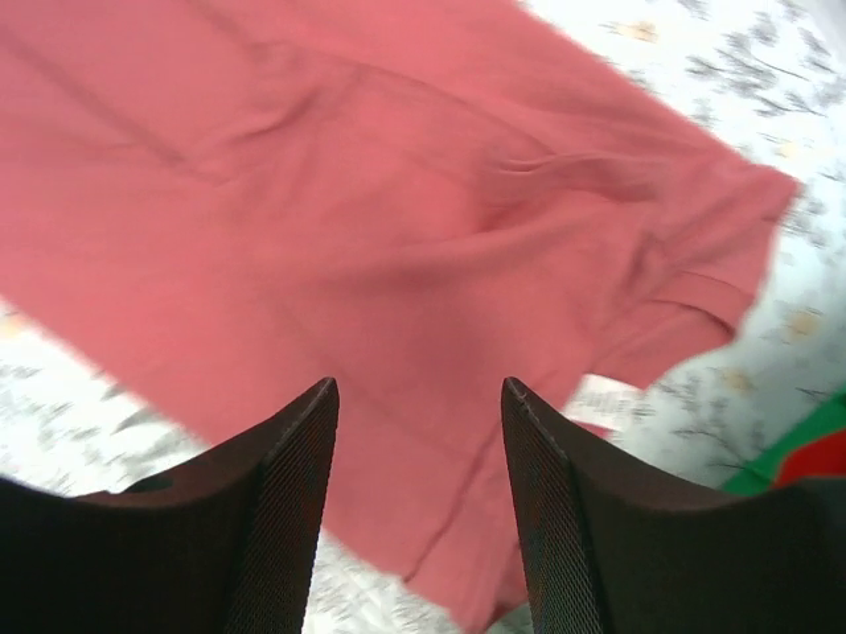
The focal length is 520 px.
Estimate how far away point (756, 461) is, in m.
0.270
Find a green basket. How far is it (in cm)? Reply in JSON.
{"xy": [759, 474], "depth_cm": 25.6}
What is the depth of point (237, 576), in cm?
6.9
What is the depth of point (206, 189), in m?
0.260
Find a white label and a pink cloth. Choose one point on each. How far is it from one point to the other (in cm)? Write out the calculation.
White label: pixel (603, 402), depth ≈ 27.0 cm
Pink cloth: pixel (413, 201), depth ≈ 26.5 cm
Gap in the image plane ≈ 14.3 cm
Depth gap = 27.0 - 26.5 = 0.5 cm
Total distance = sqrt(gap in the image plane^2 + depth gap^2) = sqrt(14.3^2 + 0.5^2) = 14.3 cm
